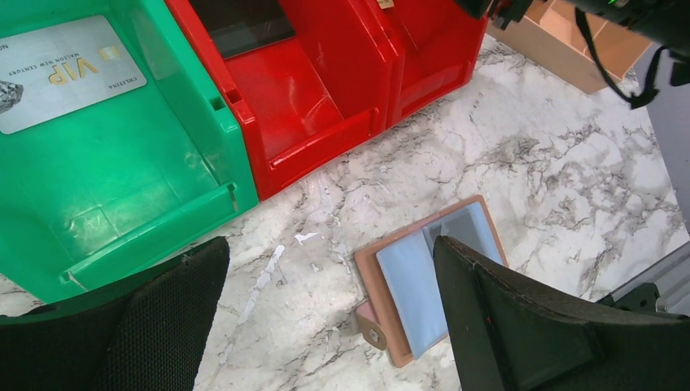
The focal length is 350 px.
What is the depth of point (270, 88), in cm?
28.4
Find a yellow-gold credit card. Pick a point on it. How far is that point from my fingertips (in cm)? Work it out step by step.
Where the fingertips would meet: pixel (331, 244), depth ~ 14.9 cm
Yellow-gold credit card: pixel (67, 65), depth ~ 22.5 cm
Forward = object depth - fingertip depth = 22.5 - 14.9 = 7.6 cm
Right of the fingertips ~ -17.3 cm
Down from the fingertips ~ -10.5 cm
Distance = sqrt(forward**2 + right**2 + down**2) = sqrt(7.6**2 + (-17.3)**2 + (-10.5)**2) = 21.6 cm
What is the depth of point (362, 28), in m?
0.240
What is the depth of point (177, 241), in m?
0.207
